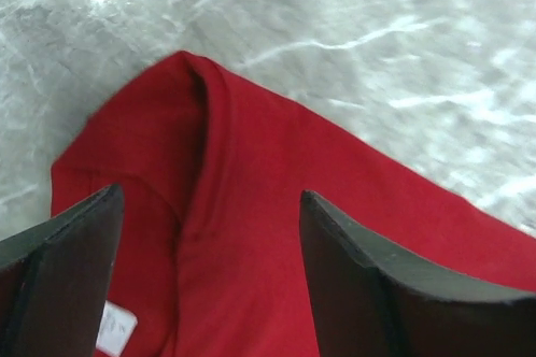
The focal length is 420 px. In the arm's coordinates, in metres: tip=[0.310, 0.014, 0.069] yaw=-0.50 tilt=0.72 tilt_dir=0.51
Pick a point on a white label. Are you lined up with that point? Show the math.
White label: at (116, 327)
Going straight down, the gripper lands at: (168, 157)
Offset right in the image ≈ -0.028 m
Offset up in the image ≈ -0.085 m
Image right, in the arm's axes = (cos(yaw), sin(yaw)) = (cos(-0.50), sin(-0.50)) = (0.878, -0.479)
Image up, in the arm's axes = (-sin(yaw), cos(yaw)) = (0.479, 0.878)
Move = offset right × image right + offset up × image up = -0.028 × (0.878, -0.479) + (-0.085) × (0.479, 0.878) = (-0.065, -0.061) m
New position = tip + move = (0.310, 0.014) + (-0.065, -0.061) = (0.245, -0.047) m
Distance to move = √((-0.065)² + (-0.061)²) = 0.089 m
Lined up (within 0.02 m)? 0.089 ≥ 0.02, so no
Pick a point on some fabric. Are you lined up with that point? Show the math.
Fabric: at (212, 156)
Going straight down, the gripper lands at: (168, 157)
Offset right in the image ≈ 0.021 m
Offset up in the image ≈ -0.001 m
Image right, in the arm's axes = (cos(yaw), sin(yaw)) = (cos(-0.50), sin(-0.50)) = (0.878, -0.479)
Image up, in the arm's axes = (-sin(yaw), cos(yaw)) = (0.479, 0.878)
Move = offset right × image right + offset up × image up = 0.021 × (0.878, -0.479) + (-0.001) × (0.479, 0.878) = (0.018, -0.011) m
New position = tip + move = (0.310, 0.014) + (0.018, -0.011) = (0.328, 0.003) m
Distance to move = √(0.018² + (-0.011)²) = 0.021 m
Lined up (within 0.02 m)? 0.021 ≥ 0.02, so no
